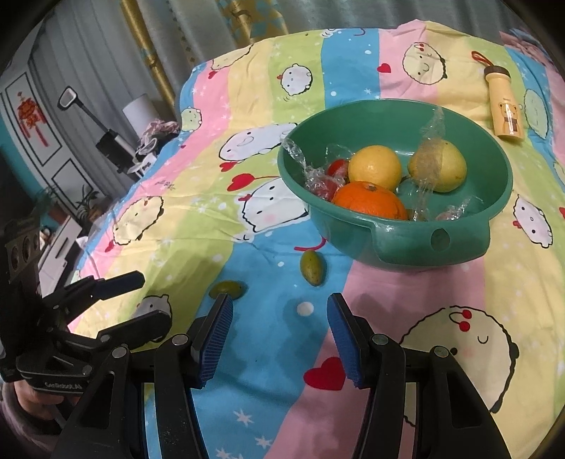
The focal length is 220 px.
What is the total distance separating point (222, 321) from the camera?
0.101 metres

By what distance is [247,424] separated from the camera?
0.110 meters

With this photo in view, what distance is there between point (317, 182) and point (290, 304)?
0.340 ft

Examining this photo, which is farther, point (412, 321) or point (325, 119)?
point (325, 119)

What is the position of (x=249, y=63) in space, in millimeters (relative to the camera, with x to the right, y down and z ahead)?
(-75, -434, 397)

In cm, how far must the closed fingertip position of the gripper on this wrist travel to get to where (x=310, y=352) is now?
4.7

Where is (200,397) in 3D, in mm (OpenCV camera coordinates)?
(-63, 123, 131)

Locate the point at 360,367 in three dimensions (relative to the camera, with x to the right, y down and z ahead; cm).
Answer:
(2.9, 4.5, 6.5)

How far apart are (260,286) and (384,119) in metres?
0.236

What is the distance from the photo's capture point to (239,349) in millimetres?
155

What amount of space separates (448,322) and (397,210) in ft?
0.297

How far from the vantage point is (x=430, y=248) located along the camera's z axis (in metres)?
0.087

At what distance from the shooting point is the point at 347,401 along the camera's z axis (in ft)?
0.349

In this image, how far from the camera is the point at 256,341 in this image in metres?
0.156

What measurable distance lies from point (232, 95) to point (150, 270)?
0.462 m

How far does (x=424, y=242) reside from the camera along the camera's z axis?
0.088 metres

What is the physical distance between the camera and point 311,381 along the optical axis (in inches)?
4.89

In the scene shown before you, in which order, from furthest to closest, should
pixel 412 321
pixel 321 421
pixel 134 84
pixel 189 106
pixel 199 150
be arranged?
pixel 134 84 → pixel 189 106 → pixel 199 150 → pixel 412 321 → pixel 321 421

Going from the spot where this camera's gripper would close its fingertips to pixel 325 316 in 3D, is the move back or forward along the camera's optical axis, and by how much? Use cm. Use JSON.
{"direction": "forward", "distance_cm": 2.4}

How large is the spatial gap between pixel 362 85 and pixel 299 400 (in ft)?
1.621

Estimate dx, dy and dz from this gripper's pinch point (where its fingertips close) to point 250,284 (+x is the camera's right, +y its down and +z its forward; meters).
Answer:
(-0.029, 0.002, 0.064)

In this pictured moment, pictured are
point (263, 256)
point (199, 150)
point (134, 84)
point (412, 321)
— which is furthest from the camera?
point (134, 84)

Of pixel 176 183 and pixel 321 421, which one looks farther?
pixel 176 183

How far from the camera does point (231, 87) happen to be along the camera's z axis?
1.452 feet

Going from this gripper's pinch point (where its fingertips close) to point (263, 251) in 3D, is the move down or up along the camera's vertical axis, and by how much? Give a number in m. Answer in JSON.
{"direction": "up", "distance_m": 0.027}

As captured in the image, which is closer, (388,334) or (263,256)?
(388,334)

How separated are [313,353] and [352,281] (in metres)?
0.064
